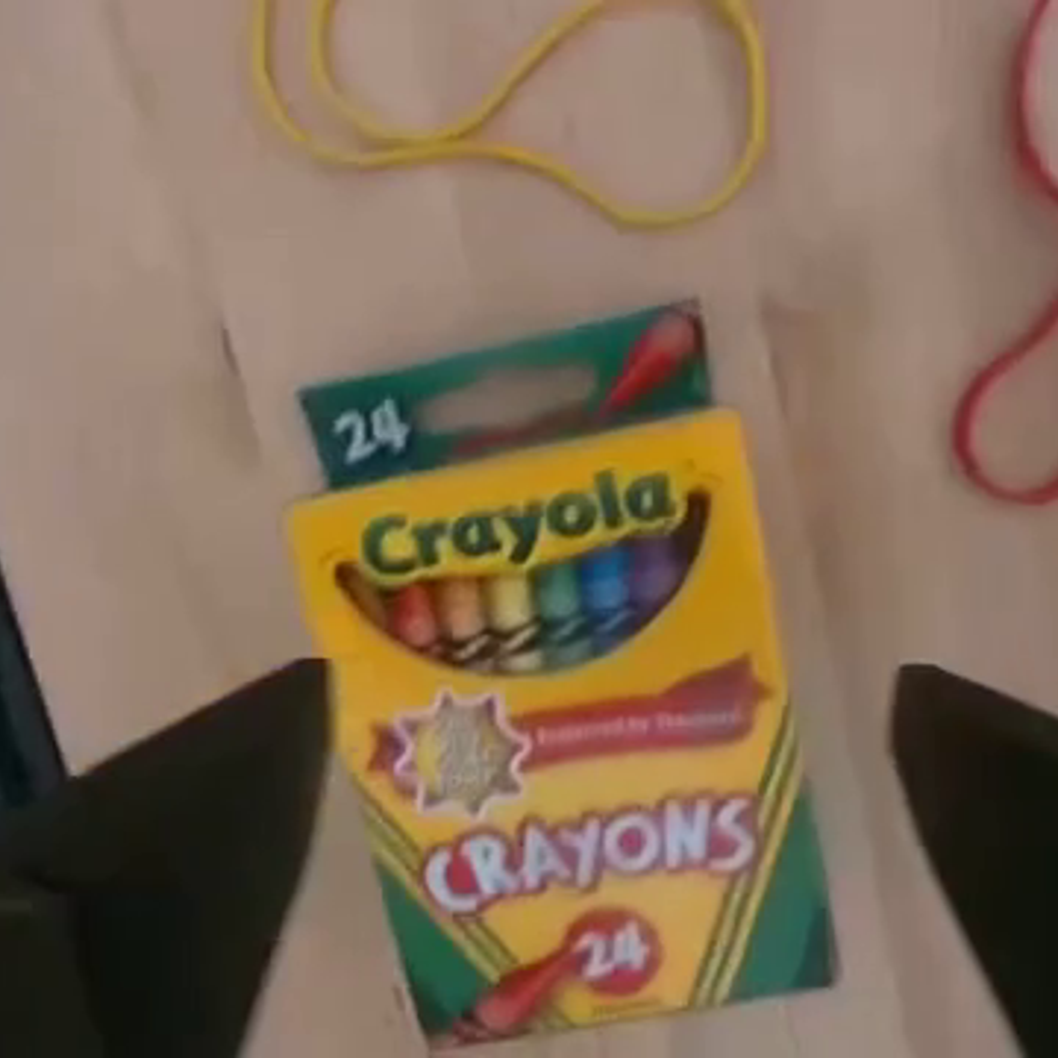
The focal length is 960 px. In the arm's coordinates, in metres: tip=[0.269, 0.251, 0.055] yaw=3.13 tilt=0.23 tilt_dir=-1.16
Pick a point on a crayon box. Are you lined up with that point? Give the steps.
Crayon box: at (536, 577)
Spot straight below the gripper: (634, 624)
Offset right in the picture ≈ -0.015 m
Offset up in the picture ≈ 0.007 m
Picture right, in the arm's axes = (cos(yaw), sin(yaw)) = (cos(3.13), sin(3.13)) = (-1.000, 0.012)
Picture up, in the arm's axes = (-sin(yaw), cos(yaw)) = (-0.012, -1.000)
Move = offset right * picture right + offset up * picture up = -0.015 * (-1.000, 0.012) + 0.007 * (-0.012, -1.000) = (0.015, -0.007) m
Target = tip + move = (0.269, 0.251) + (0.015, -0.007) = (0.284, 0.244) m
Distance to move = sqrt(0.015^2 + (-0.007)^2) = 0.017 m
Lined up (within 0.02 m)? 0.017 < 0.02, so yes
